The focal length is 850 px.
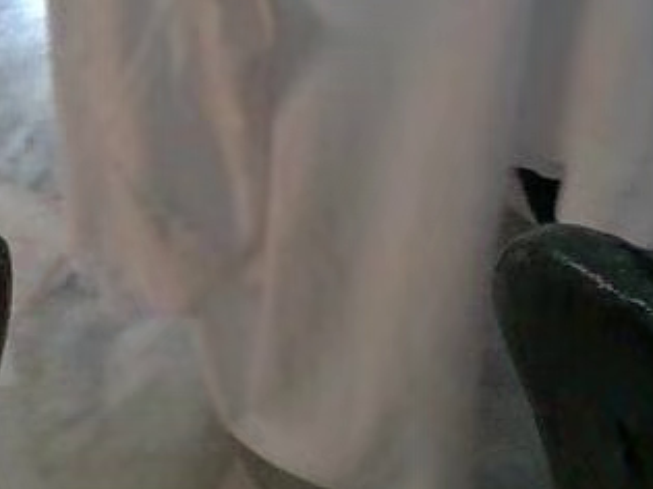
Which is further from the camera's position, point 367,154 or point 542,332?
point 367,154

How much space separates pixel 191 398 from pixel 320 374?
302mm

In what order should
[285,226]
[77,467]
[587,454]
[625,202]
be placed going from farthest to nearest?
[77,467] > [285,226] > [625,202] > [587,454]

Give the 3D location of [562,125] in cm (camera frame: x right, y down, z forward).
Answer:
(9.6, -5.0, 36.3)

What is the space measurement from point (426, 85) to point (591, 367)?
310mm

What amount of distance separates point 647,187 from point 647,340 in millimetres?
291

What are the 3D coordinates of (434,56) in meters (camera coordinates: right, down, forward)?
(0.045, -0.081, 0.372)

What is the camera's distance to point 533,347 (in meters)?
0.096

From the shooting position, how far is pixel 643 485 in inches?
3.02

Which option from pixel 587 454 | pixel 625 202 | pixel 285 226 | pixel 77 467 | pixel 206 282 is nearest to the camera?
pixel 587 454

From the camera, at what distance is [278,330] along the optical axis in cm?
61.6

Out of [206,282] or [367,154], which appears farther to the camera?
[206,282]

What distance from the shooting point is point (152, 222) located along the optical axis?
22.65 inches

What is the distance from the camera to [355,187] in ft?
1.487

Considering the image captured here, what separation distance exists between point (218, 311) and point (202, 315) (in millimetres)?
30

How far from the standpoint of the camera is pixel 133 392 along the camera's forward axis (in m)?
0.881

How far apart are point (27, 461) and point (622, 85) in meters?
0.705

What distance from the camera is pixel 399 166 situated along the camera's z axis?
16.72 inches

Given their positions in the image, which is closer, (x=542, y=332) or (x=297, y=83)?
(x=542, y=332)

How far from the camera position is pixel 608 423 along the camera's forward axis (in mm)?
82

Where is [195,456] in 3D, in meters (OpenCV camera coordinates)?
(-0.133, 0.214, 0.845)

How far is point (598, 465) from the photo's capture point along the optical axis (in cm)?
8.4

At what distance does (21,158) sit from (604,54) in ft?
2.987
